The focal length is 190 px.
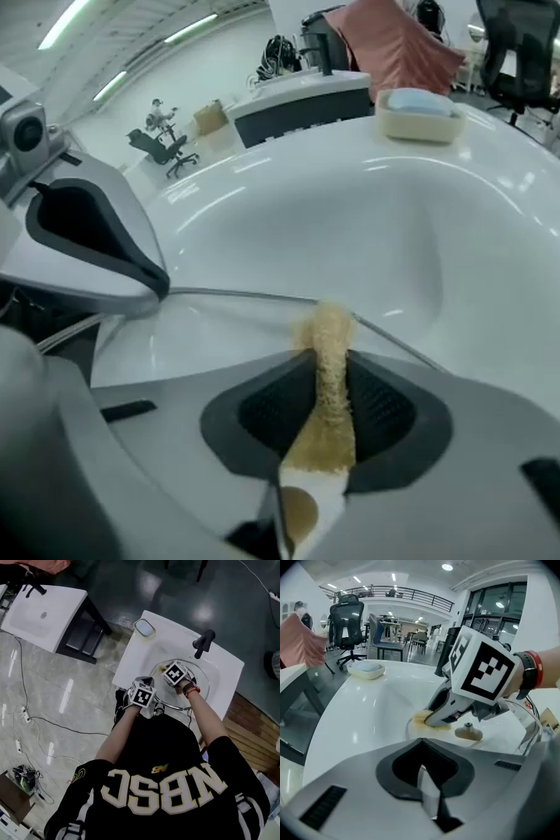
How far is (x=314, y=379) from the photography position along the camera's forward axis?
100 millimetres

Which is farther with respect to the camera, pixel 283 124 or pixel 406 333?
pixel 283 124

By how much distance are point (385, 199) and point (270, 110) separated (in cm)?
50.5

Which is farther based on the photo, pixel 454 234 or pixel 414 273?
pixel 414 273

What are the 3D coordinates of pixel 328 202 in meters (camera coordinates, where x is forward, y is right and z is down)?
(0.127, 0.034, -0.058)

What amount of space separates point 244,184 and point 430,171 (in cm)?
15.0

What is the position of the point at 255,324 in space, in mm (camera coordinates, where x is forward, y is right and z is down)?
(150, -20, 35)

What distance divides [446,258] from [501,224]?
49 millimetres

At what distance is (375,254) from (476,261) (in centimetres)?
7.6

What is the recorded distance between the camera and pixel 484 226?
69 millimetres

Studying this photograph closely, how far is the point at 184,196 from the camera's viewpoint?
18.2 centimetres

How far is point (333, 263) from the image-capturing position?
0.469 feet

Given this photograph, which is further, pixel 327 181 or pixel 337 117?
pixel 337 117

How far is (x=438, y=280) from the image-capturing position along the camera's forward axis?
0.114 m

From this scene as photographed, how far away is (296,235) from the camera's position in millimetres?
140

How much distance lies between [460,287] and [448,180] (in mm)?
81

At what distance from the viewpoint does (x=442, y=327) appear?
11.5cm

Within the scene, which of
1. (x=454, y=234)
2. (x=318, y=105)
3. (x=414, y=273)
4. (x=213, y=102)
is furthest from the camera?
(x=213, y=102)

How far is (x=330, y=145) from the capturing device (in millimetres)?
136

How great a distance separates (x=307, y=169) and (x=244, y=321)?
129mm

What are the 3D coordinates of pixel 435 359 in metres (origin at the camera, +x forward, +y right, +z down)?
(0.114, 0.122, 0.070)

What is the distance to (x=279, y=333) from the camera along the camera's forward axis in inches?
6.06

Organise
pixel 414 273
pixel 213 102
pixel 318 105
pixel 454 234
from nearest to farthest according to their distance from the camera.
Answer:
pixel 454 234, pixel 414 273, pixel 318 105, pixel 213 102
